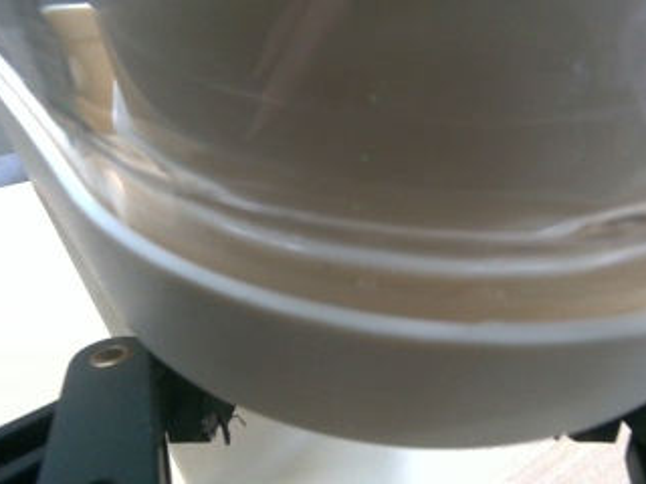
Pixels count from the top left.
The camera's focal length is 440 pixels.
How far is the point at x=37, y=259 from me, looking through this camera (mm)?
330 millimeters
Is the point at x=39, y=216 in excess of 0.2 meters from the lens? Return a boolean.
true
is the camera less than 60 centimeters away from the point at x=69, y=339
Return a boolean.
true
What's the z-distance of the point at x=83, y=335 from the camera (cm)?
27.2 centimeters
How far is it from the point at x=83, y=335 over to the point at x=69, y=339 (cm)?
0.8 centimeters
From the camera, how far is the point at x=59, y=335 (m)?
0.273 meters
